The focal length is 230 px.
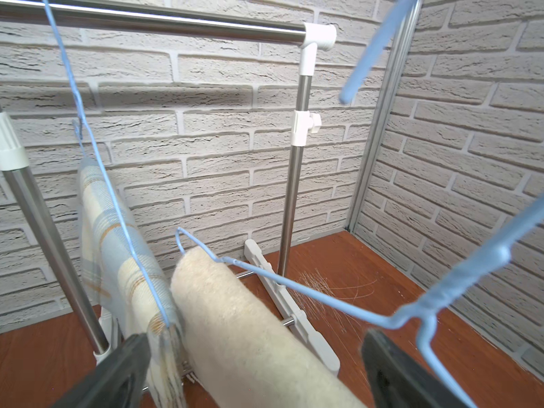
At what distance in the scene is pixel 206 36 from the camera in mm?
267

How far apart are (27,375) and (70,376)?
0.077 m

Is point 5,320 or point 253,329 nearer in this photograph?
point 253,329

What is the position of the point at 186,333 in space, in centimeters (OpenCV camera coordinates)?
(-8.6, 12.1, 22.0)

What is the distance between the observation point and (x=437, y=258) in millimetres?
662

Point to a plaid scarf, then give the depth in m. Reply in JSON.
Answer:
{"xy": [113, 229], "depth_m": 0.269}

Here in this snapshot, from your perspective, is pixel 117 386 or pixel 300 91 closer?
pixel 117 386

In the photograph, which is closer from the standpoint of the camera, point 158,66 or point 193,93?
point 158,66

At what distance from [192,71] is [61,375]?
0.582 m

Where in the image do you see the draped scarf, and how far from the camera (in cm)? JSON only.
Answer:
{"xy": [236, 317], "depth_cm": 19.1}

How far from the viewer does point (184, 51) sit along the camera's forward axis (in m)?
0.425

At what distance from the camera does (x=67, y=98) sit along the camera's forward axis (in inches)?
14.70

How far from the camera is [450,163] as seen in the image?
1.980 ft

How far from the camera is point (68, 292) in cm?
30.2

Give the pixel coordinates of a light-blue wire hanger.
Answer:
(307, 289)

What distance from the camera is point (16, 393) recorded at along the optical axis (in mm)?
351

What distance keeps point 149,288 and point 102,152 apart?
0.343 metres

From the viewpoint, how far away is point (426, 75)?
24.33 inches

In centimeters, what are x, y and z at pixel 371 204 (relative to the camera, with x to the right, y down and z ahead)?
(34.2, 0.4, 82.2)

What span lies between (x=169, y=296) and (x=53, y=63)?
0.406 metres
